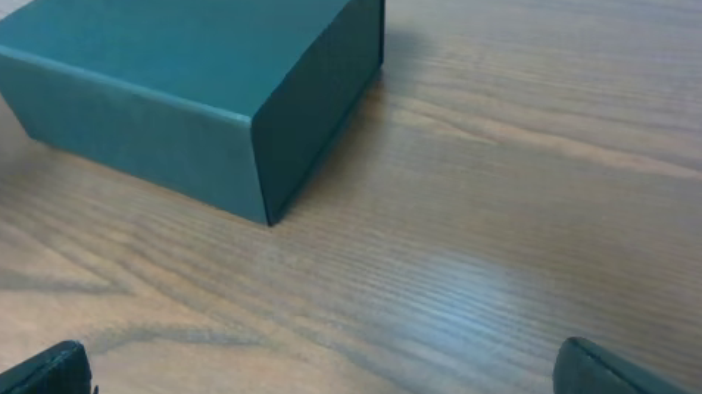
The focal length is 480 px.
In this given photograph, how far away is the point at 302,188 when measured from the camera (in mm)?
302

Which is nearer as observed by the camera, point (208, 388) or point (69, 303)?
point (208, 388)

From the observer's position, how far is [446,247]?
0.27 meters

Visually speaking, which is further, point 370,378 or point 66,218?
point 66,218

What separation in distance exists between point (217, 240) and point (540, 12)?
1.145 ft

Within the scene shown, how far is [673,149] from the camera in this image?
1.042ft

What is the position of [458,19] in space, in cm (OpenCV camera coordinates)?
(9.4, -15.7, 43.2)

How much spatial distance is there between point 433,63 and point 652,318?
9.29 inches

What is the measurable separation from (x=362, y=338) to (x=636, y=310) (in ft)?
0.44

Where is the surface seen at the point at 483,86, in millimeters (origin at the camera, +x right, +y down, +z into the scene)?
(99, -83, 367)

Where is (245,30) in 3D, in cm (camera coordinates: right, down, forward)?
(-6.0, -9.4, 26.5)

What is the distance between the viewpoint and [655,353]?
0.751 feet

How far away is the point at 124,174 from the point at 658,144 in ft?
1.16

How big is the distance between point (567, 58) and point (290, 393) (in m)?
0.33

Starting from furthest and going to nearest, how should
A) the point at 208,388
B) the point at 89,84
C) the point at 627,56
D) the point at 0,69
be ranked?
the point at 627,56 > the point at 0,69 > the point at 89,84 > the point at 208,388

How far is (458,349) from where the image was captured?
23.1cm

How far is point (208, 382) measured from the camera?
0.725 feet

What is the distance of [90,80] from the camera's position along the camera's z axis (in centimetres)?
24.6

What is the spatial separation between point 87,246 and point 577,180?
0.30 metres

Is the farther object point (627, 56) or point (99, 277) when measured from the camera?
point (627, 56)

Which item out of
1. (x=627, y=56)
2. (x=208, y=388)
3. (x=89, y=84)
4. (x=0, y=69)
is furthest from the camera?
(x=627, y=56)

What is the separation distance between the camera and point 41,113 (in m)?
0.29

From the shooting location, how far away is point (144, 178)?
30.2cm
